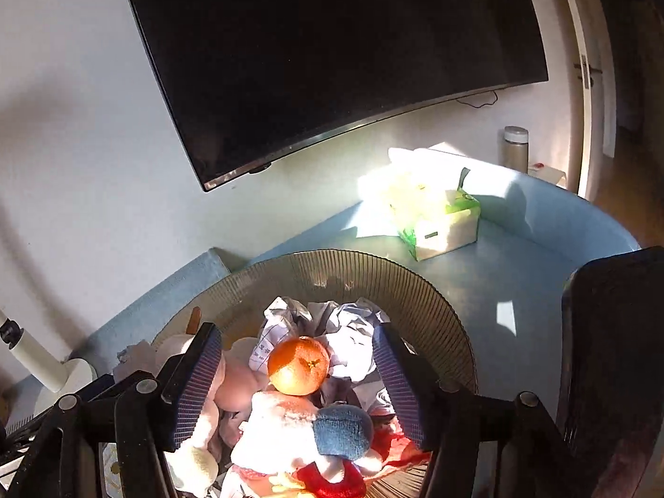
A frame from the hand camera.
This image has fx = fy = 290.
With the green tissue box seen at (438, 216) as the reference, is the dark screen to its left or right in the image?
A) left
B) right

A

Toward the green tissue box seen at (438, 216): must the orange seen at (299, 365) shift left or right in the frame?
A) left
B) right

B

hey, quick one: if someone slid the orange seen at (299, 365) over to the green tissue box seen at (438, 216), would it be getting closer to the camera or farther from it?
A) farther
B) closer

A

